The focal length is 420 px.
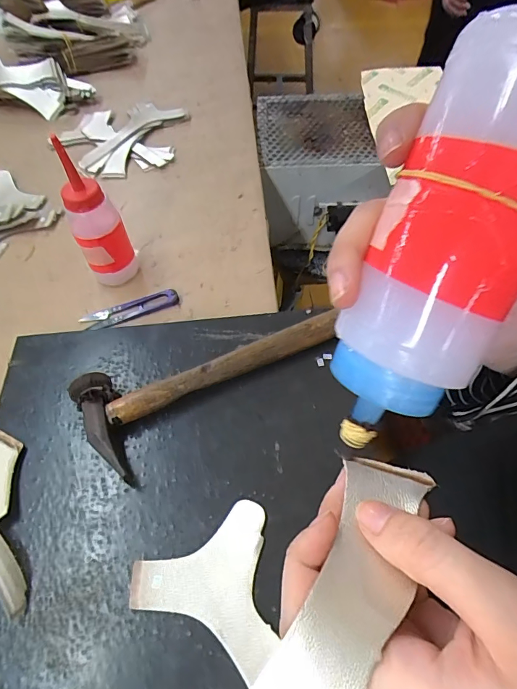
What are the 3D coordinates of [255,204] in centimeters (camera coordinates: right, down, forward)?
(-0.4, -17.7, 52.5)

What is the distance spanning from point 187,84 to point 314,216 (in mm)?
310

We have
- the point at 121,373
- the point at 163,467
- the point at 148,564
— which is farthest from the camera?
the point at 121,373

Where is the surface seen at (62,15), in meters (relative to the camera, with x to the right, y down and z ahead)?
(-0.373, -0.627, 0.793)

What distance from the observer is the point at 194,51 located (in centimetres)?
80.0

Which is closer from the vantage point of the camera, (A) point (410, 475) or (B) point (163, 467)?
(A) point (410, 475)

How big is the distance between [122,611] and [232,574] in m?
0.07

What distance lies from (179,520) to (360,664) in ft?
0.65

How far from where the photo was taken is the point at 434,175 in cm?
12.9

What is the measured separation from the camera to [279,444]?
0.33m

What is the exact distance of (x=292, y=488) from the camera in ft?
1.01

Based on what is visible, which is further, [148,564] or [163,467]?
[163,467]

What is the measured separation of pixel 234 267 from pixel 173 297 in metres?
0.08

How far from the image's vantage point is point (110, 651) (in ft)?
0.83

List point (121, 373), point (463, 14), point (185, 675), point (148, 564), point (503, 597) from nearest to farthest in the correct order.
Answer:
point (503, 597), point (185, 675), point (148, 564), point (121, 373), point (463, 14)

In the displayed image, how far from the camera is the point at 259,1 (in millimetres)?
1652

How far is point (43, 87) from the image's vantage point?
0.65 m

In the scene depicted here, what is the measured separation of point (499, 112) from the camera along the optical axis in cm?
12.5

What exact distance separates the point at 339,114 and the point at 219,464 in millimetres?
619

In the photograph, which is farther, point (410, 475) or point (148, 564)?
point (148, 564)

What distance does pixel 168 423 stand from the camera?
33.8cm

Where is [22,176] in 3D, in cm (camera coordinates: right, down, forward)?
(-33.4, -23.7, 58.8)

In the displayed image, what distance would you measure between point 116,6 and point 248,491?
40.16 inches
